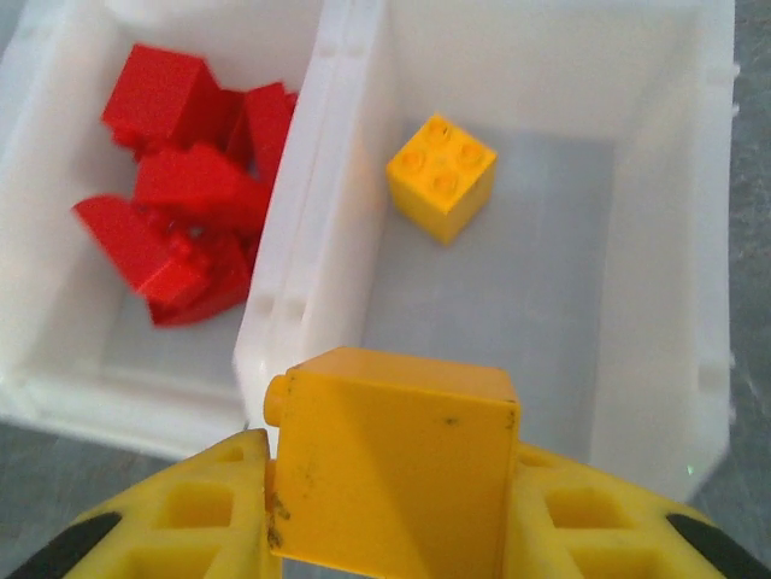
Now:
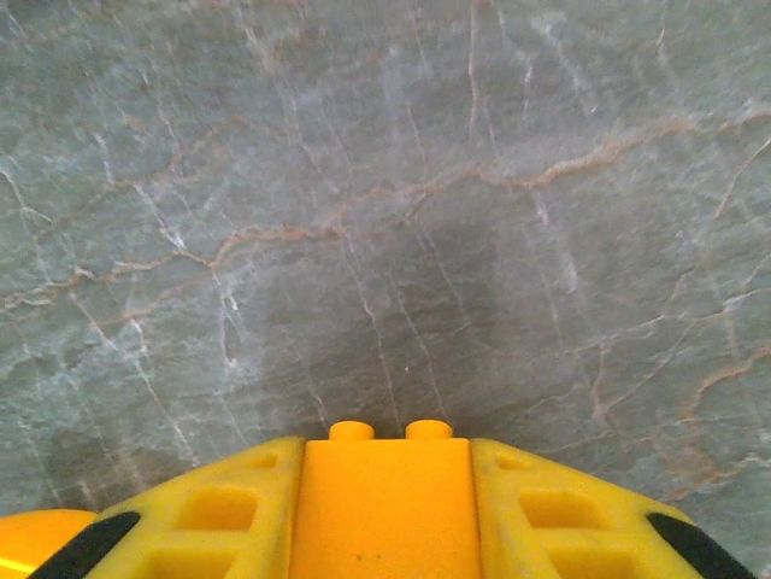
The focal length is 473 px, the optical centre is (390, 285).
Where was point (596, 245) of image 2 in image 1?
out of view
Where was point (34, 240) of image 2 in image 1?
out of view
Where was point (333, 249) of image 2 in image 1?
out of view
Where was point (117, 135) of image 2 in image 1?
out of view
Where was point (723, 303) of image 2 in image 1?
out of view
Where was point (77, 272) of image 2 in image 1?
out of view
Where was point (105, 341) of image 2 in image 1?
out of view
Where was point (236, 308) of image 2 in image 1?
out of view
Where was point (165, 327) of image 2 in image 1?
out of view
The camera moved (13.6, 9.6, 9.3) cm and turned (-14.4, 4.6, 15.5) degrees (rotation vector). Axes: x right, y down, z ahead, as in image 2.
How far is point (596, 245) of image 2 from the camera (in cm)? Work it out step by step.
In image 1: out of view, so can't triangulate
Depth by eye ≈ 10.2 cm
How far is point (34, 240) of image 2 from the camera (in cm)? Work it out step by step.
In image 1: out of view, so can't triangulate
Depth by eye ≈ 11.2 cm
